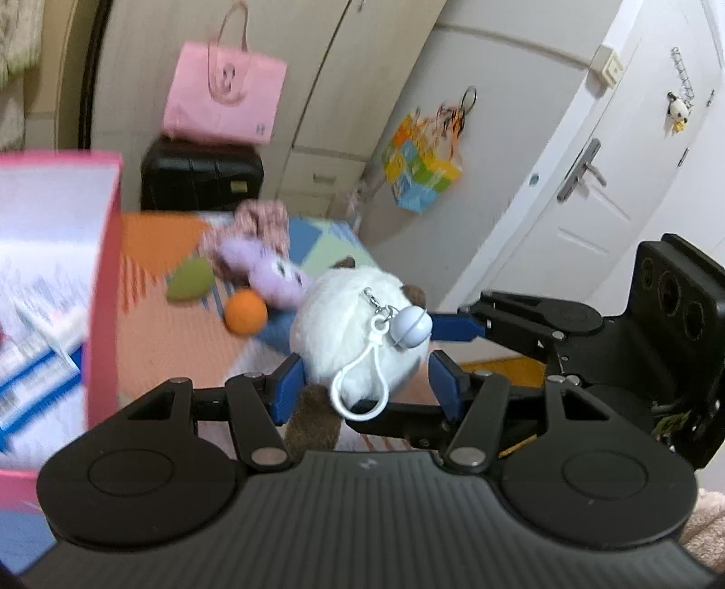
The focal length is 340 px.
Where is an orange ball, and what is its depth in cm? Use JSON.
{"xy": [245, 312], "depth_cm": 28.5}
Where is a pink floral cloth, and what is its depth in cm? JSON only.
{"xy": [263, 222], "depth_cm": 37.3}
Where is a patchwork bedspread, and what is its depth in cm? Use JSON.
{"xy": [172, 335], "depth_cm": 26.3}
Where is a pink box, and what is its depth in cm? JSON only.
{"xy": [102, 281], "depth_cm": 17.2}
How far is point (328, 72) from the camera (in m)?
0.939
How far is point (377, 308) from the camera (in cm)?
14.3
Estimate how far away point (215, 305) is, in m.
0.310
